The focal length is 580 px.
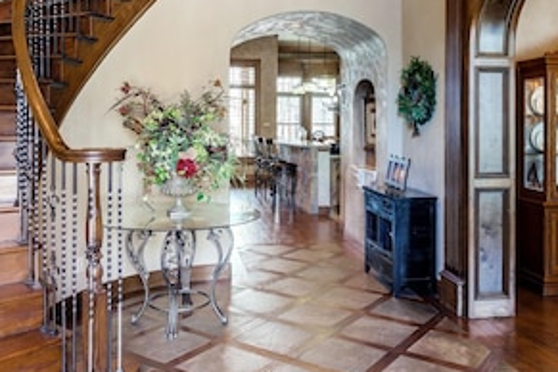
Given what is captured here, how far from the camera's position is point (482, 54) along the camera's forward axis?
4.09m

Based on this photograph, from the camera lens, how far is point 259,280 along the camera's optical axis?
524cm

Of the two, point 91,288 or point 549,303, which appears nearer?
point 91,288

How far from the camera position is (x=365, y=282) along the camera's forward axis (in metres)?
5.21

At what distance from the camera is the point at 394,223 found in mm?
4768

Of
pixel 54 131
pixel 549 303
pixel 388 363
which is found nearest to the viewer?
pixel 54 131

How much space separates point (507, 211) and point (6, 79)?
145 inches

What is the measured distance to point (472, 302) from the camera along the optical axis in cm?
435

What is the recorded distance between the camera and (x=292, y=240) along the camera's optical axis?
6.84m

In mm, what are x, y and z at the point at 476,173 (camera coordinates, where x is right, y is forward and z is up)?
(1426, 4243, 108)

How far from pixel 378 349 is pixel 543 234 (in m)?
1.93

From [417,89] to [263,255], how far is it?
237 cm

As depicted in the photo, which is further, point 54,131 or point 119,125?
point 119,125

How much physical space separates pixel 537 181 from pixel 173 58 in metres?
3.26

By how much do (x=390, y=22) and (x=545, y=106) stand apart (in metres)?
1.57

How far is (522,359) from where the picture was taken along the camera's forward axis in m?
3.66

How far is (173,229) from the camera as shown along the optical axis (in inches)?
154

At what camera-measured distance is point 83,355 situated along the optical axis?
3025 millimetres

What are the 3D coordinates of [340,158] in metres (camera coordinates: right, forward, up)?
(0.87, 8.30, 0.43)

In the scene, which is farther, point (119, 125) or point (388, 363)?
point (119, 125)

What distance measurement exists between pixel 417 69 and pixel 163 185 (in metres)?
2.31

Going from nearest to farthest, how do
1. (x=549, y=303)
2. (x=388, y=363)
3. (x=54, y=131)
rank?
(x=54, y=131) < (x=388, y=363) < (x=549, y=303)

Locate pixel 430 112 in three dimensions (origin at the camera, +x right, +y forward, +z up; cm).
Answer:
(124, 473, 62)
